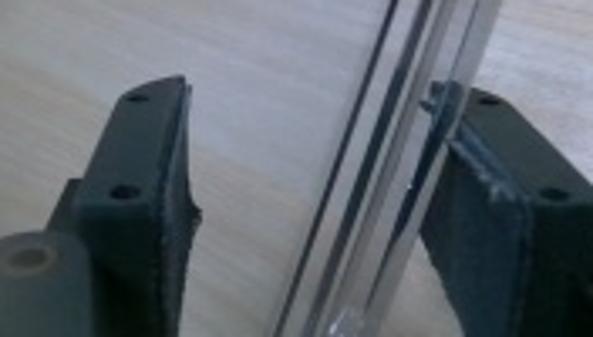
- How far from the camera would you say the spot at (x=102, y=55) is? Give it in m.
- 0.157 meters.
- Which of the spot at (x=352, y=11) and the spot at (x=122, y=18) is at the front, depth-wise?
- The spot at (x=352, y=11).
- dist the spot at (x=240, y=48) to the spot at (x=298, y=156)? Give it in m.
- 0.030 meters.
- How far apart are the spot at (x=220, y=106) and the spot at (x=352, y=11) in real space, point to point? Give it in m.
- 0.029 meters.
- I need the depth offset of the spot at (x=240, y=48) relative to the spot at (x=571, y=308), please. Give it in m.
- 0.058 meters.
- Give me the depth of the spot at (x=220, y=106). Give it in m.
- 0.130 meters.
